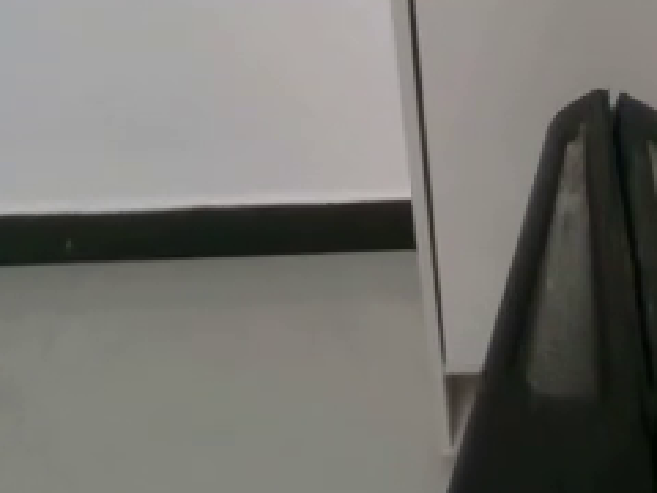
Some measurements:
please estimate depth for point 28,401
About 1016 millimetres.

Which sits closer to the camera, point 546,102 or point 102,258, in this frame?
Point 546,102, I think.

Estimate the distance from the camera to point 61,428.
988 millimetres or so.

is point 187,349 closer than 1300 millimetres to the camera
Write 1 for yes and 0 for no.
1

